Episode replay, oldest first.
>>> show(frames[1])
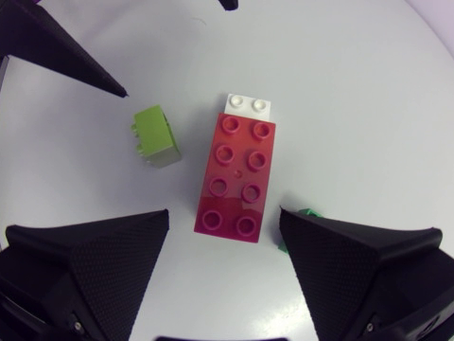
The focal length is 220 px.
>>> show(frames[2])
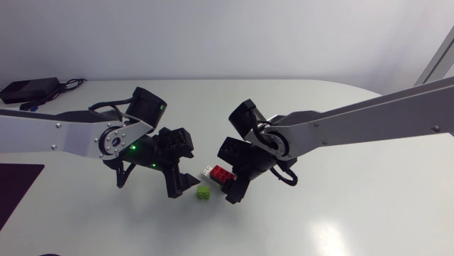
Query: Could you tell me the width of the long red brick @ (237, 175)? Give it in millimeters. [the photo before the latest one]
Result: 33 mm
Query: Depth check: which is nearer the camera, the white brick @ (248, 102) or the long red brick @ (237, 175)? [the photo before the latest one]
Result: the long red brick
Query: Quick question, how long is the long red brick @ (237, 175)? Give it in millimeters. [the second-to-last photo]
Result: 64 mm
